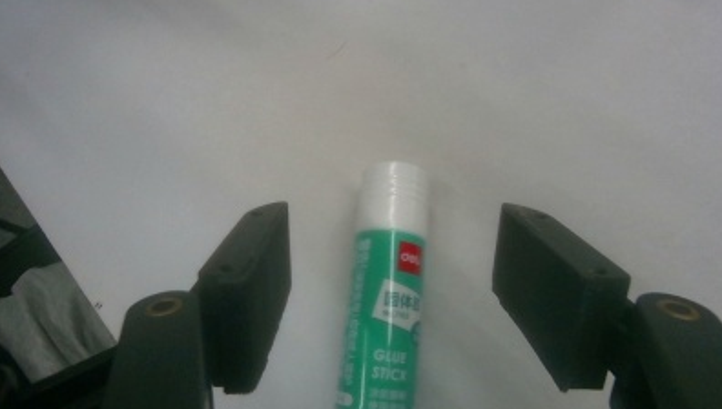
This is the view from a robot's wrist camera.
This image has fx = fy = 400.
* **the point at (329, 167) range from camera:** 170 millimetres
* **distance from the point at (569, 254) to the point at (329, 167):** 112 millimetres
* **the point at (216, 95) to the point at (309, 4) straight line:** 70 millimetres
